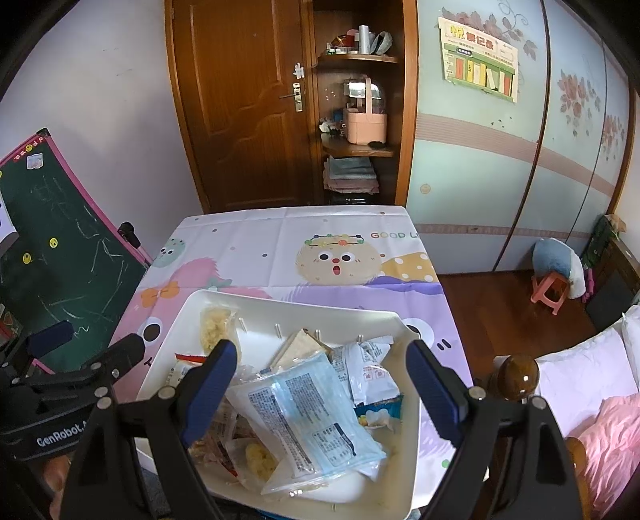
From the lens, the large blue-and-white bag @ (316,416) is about 22 centimeters away.
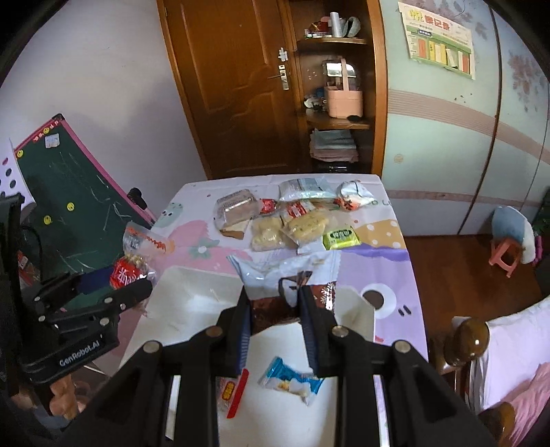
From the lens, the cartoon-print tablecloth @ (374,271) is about 35 centimeters away.
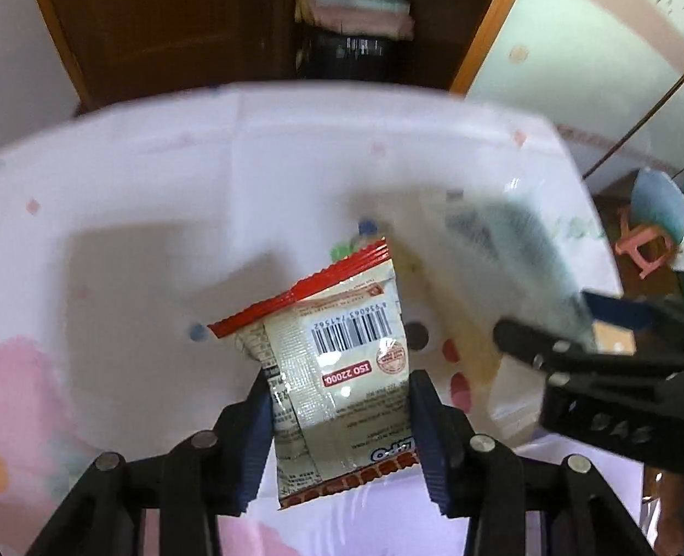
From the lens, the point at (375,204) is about 23 centimeters away.
